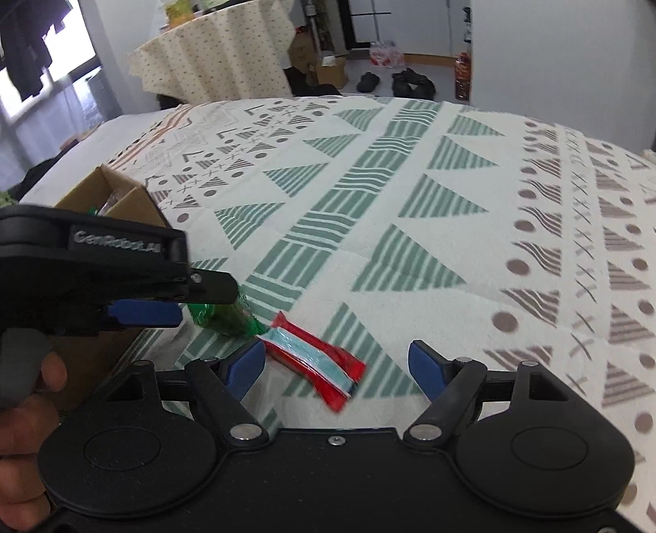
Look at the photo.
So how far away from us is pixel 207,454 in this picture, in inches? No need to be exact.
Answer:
Looks like 2 in.
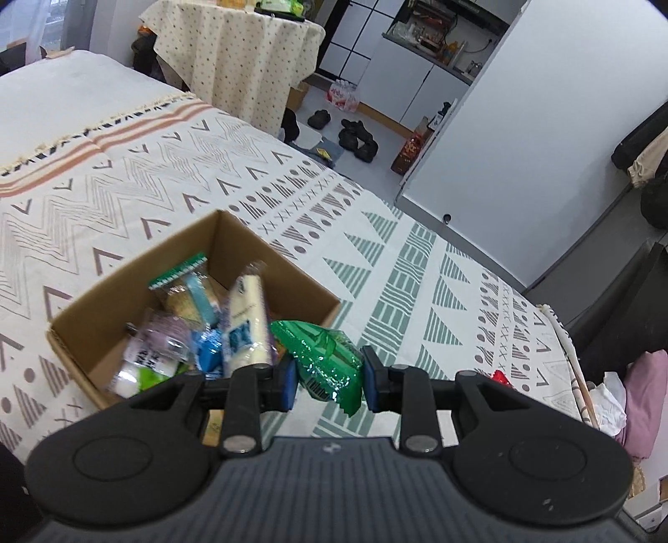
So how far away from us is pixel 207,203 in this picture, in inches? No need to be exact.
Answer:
Looks like 16 in.
